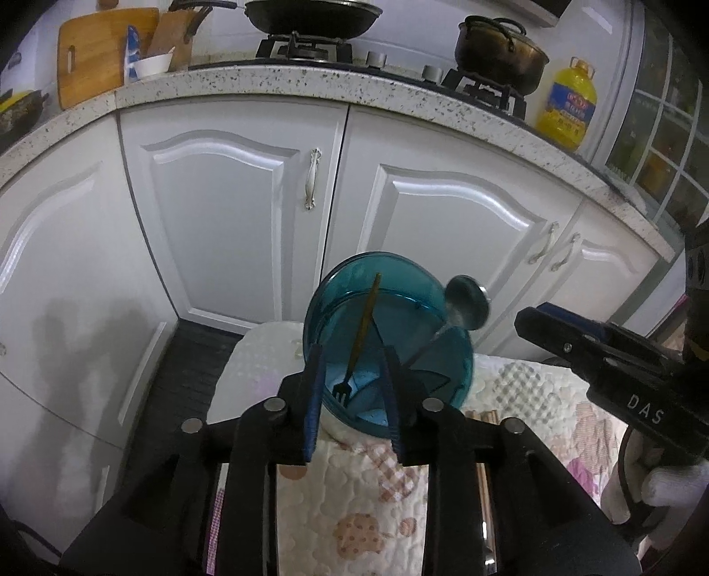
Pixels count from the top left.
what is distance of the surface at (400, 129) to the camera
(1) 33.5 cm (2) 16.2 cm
1
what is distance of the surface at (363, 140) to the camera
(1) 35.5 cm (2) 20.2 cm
1
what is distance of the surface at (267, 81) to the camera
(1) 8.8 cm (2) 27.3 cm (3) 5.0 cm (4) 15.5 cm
2
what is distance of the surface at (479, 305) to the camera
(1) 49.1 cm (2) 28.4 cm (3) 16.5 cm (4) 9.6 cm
3
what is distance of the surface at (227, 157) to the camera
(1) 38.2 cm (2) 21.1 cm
1
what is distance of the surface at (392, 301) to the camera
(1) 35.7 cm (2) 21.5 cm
2
